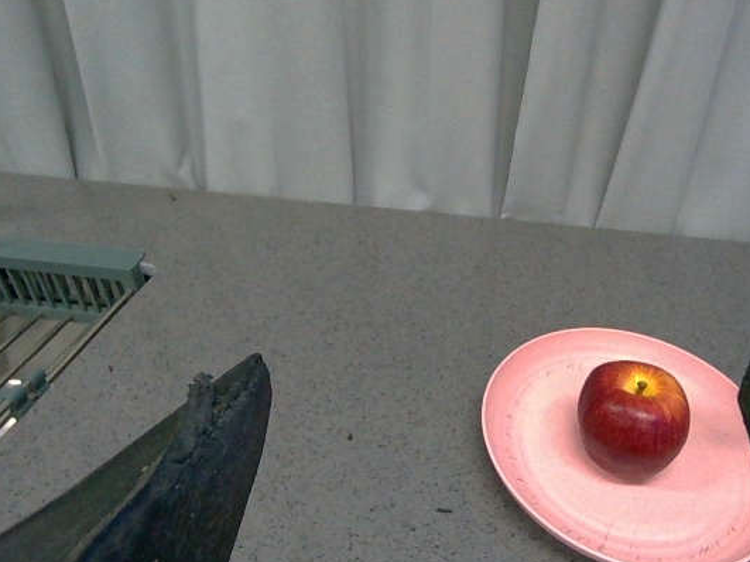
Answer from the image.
The straight-line distance between the gripper tips and the plate at (x=695, y=521) is 369 mm.
The approach depth from the fingertips to the apple is about 210 mm.
Lining up the fingers on the apple means moving them 117 mm right and 205 mm down.
